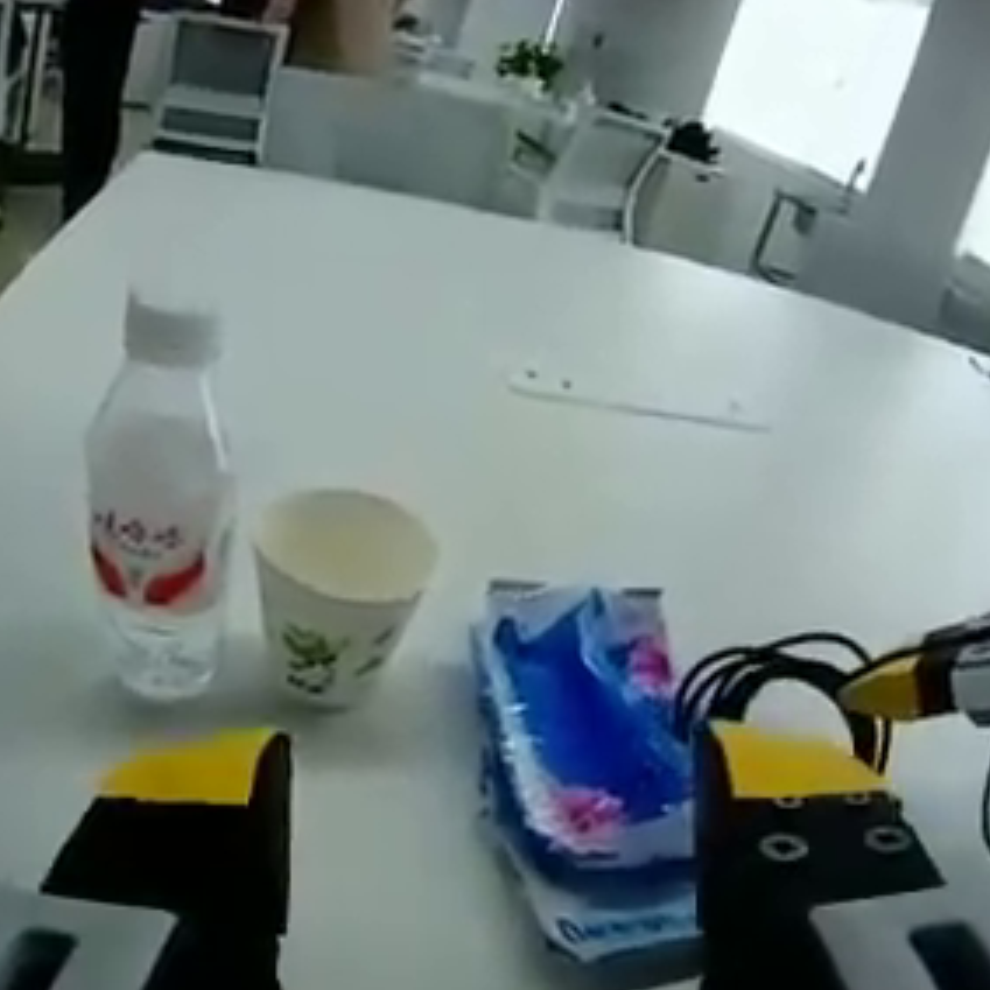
Does the paper cup at 344,557 fit in 20 cm of space side to side? Yes.
how far the paper cup at 344,557 from the blue tissue pack at 585,767 Approximately 13.4 cm.
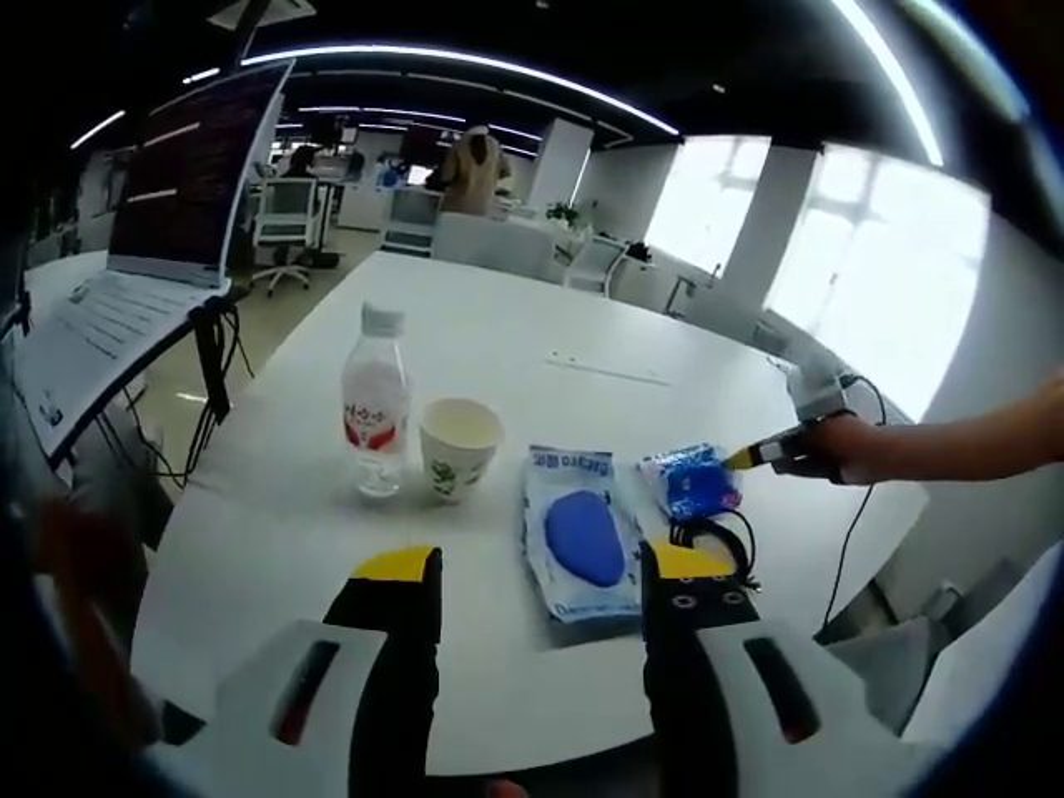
Does the white paper cup at 459,428 fit in 20 cm of space side to side? Yes.
how far the blue tissue pack at 582,539 from the white paper cup at 459,428 Approximately 15.5 cm.
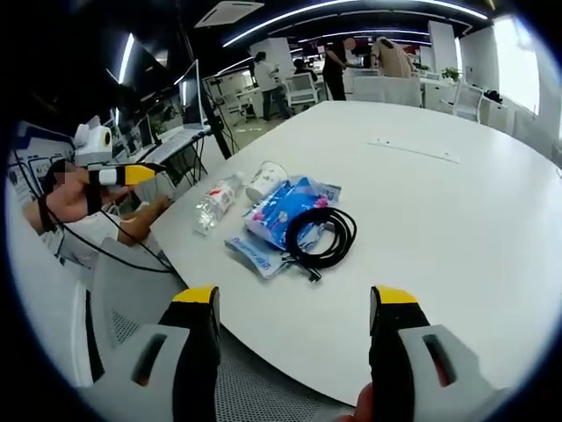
how far the paper cup at 272,175 from the bottle at 221,197 Approximately 12.2 cm.
